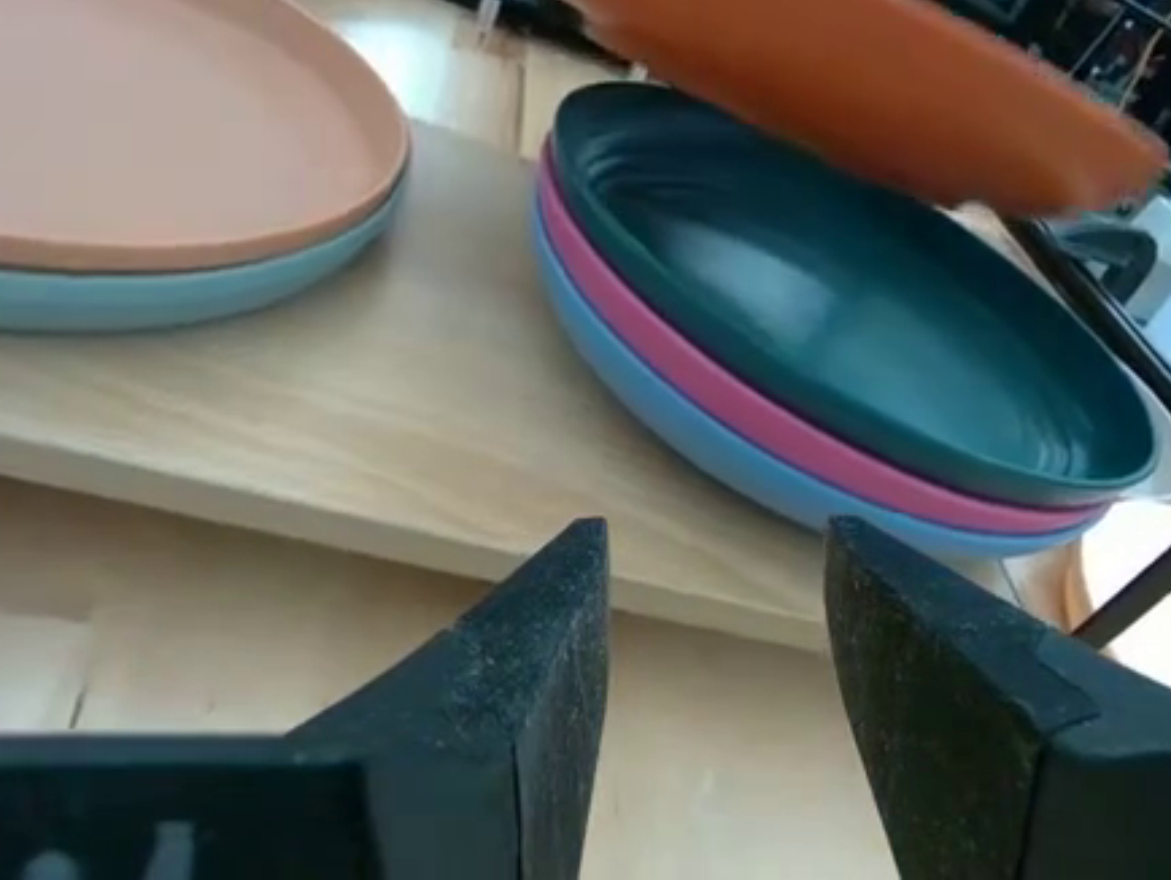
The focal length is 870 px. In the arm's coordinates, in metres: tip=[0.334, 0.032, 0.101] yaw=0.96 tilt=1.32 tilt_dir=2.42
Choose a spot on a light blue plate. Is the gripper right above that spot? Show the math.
Light blue plate: pixel (109, 287)
Spot straight below the gripper: (536, 842)
Gap right in the image ~ -0.108 m
Gap up in the image ~ 0.078 m
Image right, in the arm's axes = (cos(yaw), sin(yaw)) = (cos(0.96), sin(0.96)) = (0.574, 0.819)
Image up, in the arm's axes = (-sin(yaw), cos(yaw)) = (-0.819, 0.574)
Move = gap right * image right + gap up * image up = -0.108 * (0.574, 0.819) + 0.078 * (-0.819, 0.574) = (-0.126, -0.044) m
New position = tip + move = (0.334, 0.032) + (-0.126, -0.044) = (0.208, -0.012) m
Distance to move = sqrt((-0.126)**2 + (-0.044)**2) = 0.133 m
Lined up (within 0.02 m)? 0.133 >= 0.02, so no
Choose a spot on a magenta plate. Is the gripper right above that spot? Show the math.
Magenta plate: pixel (678, 371)
Spot straight below the gripper: (536, 842)
Gap right in the image ~ 0.009 m
Gap up in the image ~ 0.083 m
Image right, in the arm's axes = (cos(yaw), sin(yaw)) = (cos(0.96), sin(0.96)) = (0.574, 0.819)
Image up, in the arm's axes = (-sin(yaw), cos(yaw)) = (-0.819, 0.574)
Move = gap right * image right + gap up * image up = 0.009 * (0.574, 0.819) + 0.083 * (-0.819, 0.574) = (-0.063, 0.055) m
New position = tip + move = (0.334, 0.032) + (-0.063, 0.055) = (0.271, 0.087) m
Distance to move = sqrt((-0.063)**2 + 0.055**2) = 0.084 m
Lined up (within 0.02 m)? 0.084 >= 0.02, so no
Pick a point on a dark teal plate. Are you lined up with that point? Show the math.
Dark teal plate: pixel (870, 287)
Spot straight below the gripper: (536, 842)
Gap right in the image ~ 0.095 m
Gap up in the image ~ 0.203 m
Image right, in the arm's axes = (cos(yaw), sin(yaw)) = (cos(0.96), sin(0.96)) = (0.574, 0.819)
Image up, in the arm's axes = (-sin(yaw), cos(yaw)) = (-0.819, 0.574)
Move = gap right * image right + gap up * image up = 0.095 * (0.574, 0.819) + 0.203 * (-0.819, 0.574) = (-0.112, 0.194) m
New position = tip + move = (0.334, 0.032) + (-0.112, 0.194) = (0.222, 0.226) m
Distance to move = sqrt((-0.112)**2 + 0.194**2) = 0.224 m
Lined up (within 0.02 m)? 0.224 >= 0.02, so no
